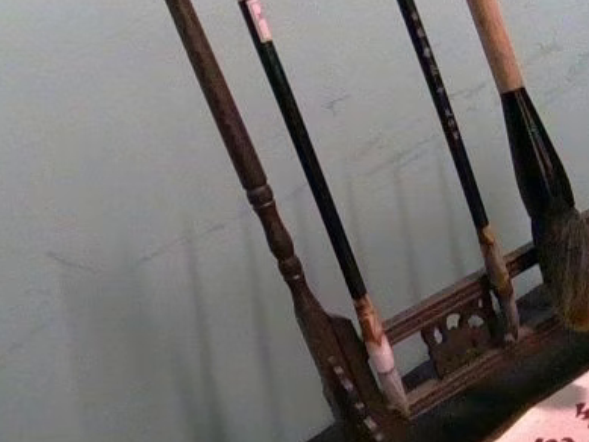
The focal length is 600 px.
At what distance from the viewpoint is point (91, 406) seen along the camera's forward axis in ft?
1.06

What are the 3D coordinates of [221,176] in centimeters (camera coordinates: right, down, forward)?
(-4.2, -2.6, 34.2)

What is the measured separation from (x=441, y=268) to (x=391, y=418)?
6.66 inches

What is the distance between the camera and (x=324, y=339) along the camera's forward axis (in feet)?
0.81

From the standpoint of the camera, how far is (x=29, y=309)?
30.8cm

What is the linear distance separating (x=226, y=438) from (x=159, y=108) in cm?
19.5

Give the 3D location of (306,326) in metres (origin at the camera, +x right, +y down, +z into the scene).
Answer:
(0.005, 0.043, 0.247)

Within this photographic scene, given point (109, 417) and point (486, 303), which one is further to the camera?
point (109, 417)

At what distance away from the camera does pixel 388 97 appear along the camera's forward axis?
390mm

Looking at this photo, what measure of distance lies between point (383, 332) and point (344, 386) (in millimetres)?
34

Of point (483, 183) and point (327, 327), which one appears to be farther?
point (483, 183)

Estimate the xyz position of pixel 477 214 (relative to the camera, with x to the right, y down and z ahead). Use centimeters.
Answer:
(8.7, -0.3, 29.2)

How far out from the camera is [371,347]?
0.26 meters

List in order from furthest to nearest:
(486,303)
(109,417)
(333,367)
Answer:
1. (109,417)
2. (486,303)
3. (333,367)

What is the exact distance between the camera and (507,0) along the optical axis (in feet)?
1.40

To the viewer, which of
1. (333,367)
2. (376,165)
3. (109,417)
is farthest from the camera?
(376,165)

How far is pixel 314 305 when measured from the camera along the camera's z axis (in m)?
0.25

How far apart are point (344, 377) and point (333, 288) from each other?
124mm

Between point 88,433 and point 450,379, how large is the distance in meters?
0.20

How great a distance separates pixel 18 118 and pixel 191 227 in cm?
10.8

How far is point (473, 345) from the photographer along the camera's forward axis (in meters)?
0.29

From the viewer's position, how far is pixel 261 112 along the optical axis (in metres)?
0.34
